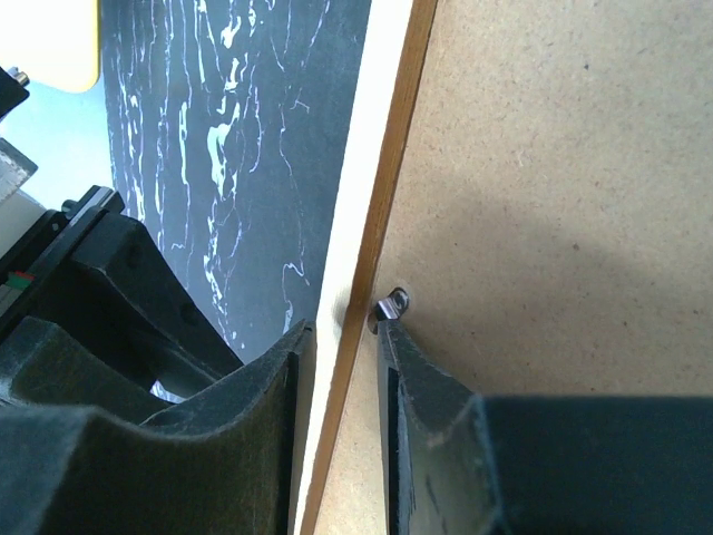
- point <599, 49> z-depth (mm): 89
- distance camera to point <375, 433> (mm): 173
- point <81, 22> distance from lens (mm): 341
